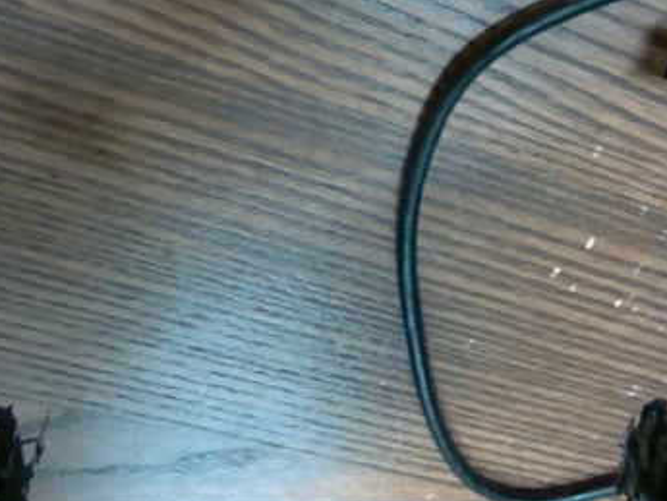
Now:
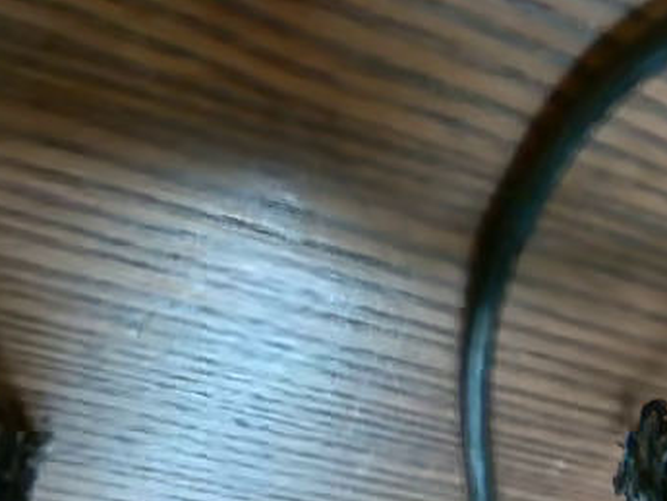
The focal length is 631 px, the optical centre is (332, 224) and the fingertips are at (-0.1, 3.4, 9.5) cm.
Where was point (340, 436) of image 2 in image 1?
[324, 319]
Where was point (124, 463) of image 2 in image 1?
[183, 344]
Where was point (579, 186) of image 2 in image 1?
[455, 141]
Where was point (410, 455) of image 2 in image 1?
[370, 334]
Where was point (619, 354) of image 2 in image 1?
[496, 254]
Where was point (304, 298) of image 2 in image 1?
[300, 216]
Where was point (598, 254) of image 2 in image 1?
[473, 184]
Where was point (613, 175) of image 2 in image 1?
[474, 134]
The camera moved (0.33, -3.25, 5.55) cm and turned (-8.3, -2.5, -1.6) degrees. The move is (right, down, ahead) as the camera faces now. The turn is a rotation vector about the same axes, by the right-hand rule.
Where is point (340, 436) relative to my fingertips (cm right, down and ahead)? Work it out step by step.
In image 1: (324, 319)
Lens distortion: small
With the camera's turn undone = (324, 319) rotated by (8.3, 2.5, 1.6) degrees = (350, 227)
Disparity in y = 227 - 436 = -209 px
Pixels from centre = 227 - 224 = 3 px
Depth = (focal length · move down - pixels from centre · move ahead) / disparity = (631 · (-3.25) - 3 · 5.55) / (-209) = (-2050.75 - 16.65) / (-209) = -2067.4 / (-209) = 9.9 cm
Right of the camera = (x - centre x) · depth / focal length = (340 - 332) · 9.9 / 631 = 0.1 cm
Down from the camera = (y - centre y) · depth / focal length = (436 - 224) · 9.9 / 631 = 3.3 cm
Offset = (right, down, depth) - fingertips = (0.1, 3.3, 9.9) - (-0.1, 3.4, 9.5) = (0.2, -0.1, 0.4) cm
Is that point where the fingertips would close? yes
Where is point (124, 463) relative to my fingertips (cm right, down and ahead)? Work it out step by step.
In image 1: (183, 344)
Lens distortion: small
With the camera's turn undone = (183, 344) rotated by (8.3, 2.5, 1.6) degrees = (212, 247)
Disparity in y = 247 - 463 = -216 px
Pixels from centre = 247 - 224 = 23 px
Depth = (focal length · move down - pixels from centre · move ahead) / disparity = (631 · (-3.25) - 23 · 5.55) / (-216) = (-2050.75 - 127.65) / (-216) = -2178.4 / (-216) = 10.1 cm
Right of the camera = (x - centre x) · depth / focal length = (124 - 332) · 10.1 / 631 = -3.3 cm
Down from the camera = (y - centre y) · depth / focal length = (463 - 224) · 10.1 / 631 = 3.8 cm
Offset = (right, down, depth) - fingertips = (-3.3, 3.8, 10.1) - (-0.1, 3.4, 9.5) = (-3.2, 0.4, 0.6) cm
Is that point where the fingertips would close? maybe
